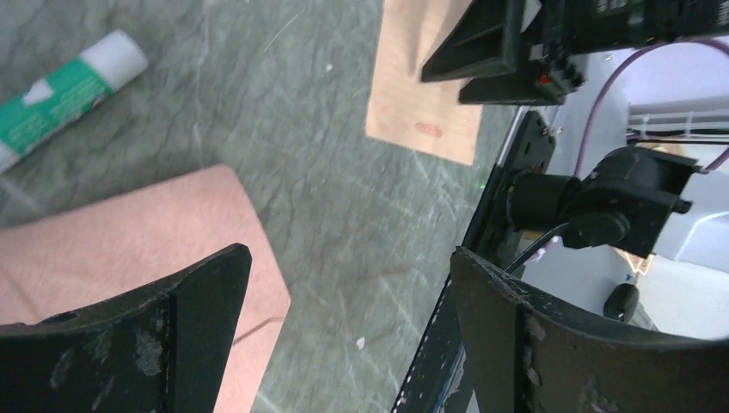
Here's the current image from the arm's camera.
Give me the fingertip distance to the envelope located at [100, 249]. Tell me briefly. 13.5 centimetres away.
you're the gripper. is the green-and-white glue stick less than 6 centimetres from your fingertips? no
